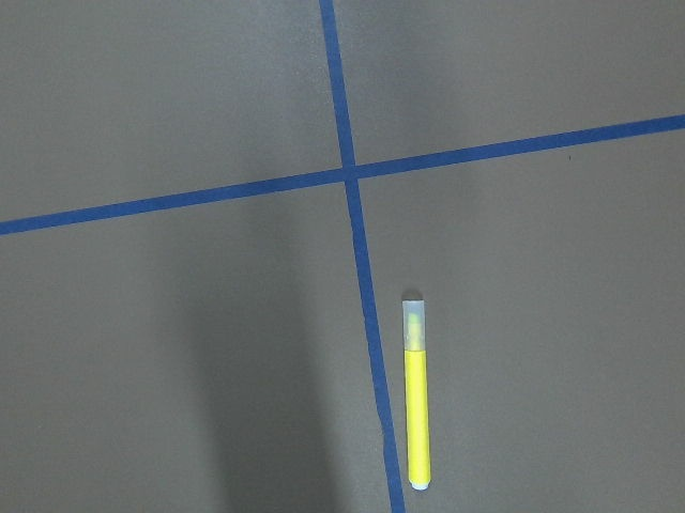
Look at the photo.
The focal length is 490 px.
Question: Where along the depth axis is the yellow pen seen at [419, 390], counting from the camera? (in inches)
Answer: 14.0 inches

Question: How far away from the viewer does point [43, 245] sit? (in inches)
Answer: 15.1 inches

Question: Compute the depth of point [460, 341] in camera coordinates. (in inches)
Answer: 14.3 inches

